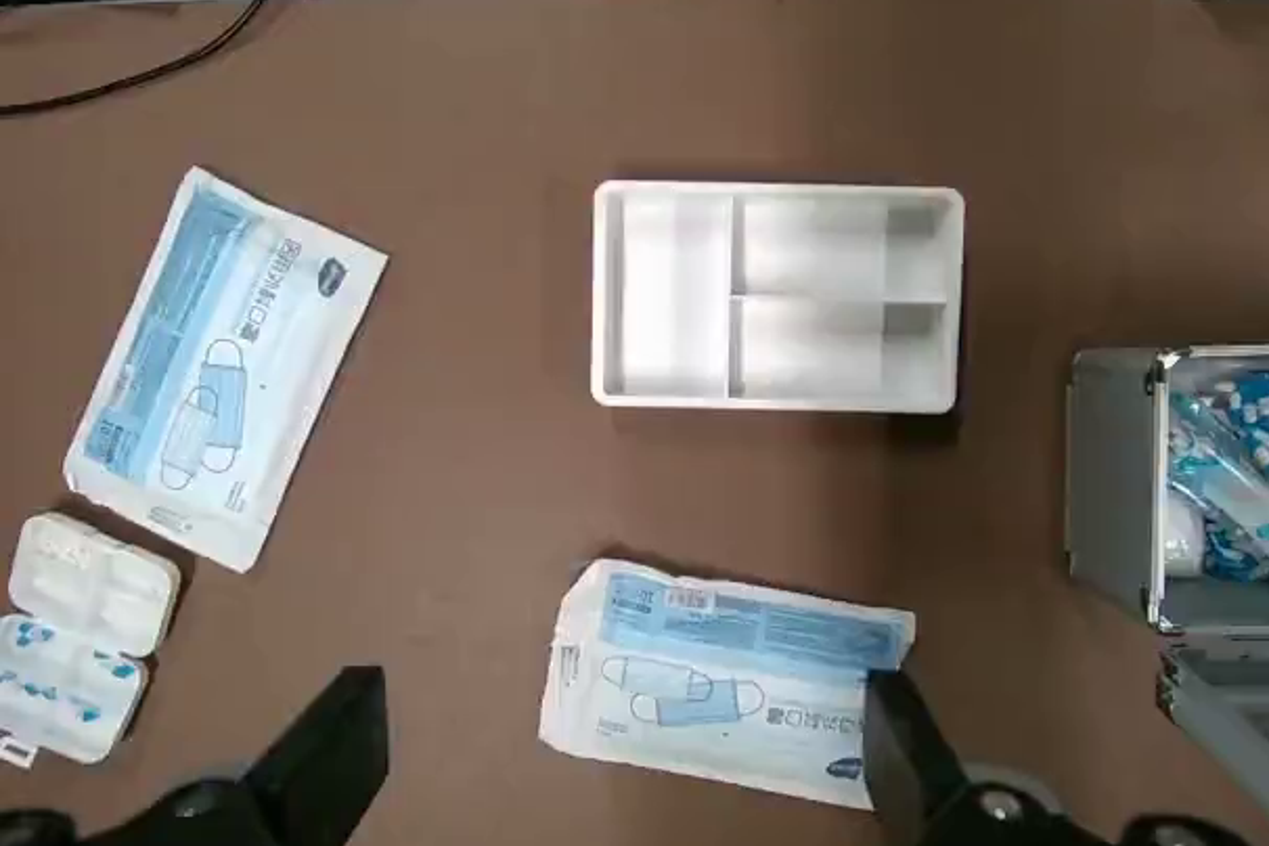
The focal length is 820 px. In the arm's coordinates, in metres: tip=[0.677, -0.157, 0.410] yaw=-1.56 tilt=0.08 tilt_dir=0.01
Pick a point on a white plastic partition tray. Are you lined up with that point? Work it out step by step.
White plastic partition tray: pixel (750, 296)
Spot straight below the gripper: (672, 463)
Gap right in the image: about 0.054 m
Gap up in the image: about 0.114 m
Image right, in the arm's axes = (cos(yaw), sin(yaw)) = (cos(-1.56), sin(-1.56)) = (0.011, -1.000)
Image up, in the arm's axes = (-sin(yaw), cos(yaw)) = (1.000, 0.011)
Move = gap right * image right + gap up * image up = 0.054 * (0.011, -1.000) + 0.114 * (1.000, 0.011) = (0.115, -0.053) m
New position = tip + move = (0.677, -0.157) + (0.115, -0.053) = (0.792, -0.210) m
Distance to move = sqrt(0.115^2 + (-0.053)^2) = 0.127 m
Lined up (within 0.02 m)? 0.127 >= 0.02, so no
